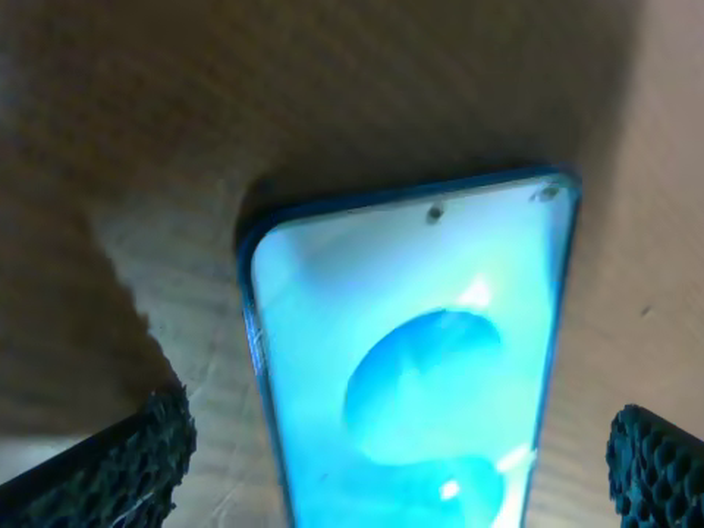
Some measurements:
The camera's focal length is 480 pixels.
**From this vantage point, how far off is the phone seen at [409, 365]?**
Roughly 0.107 m from the viewpoint.

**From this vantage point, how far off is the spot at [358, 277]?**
Roughly 0.093 m from the viewpoint.

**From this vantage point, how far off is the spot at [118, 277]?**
Roughly 0.084 m from the viewpoint.

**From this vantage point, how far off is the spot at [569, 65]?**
Roughly 0.099 m from the viewpoint.

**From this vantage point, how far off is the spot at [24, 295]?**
Roughly 0.080 m from the viewpoint.

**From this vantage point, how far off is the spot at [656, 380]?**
Roughly 0.172 m from the viewpoint.

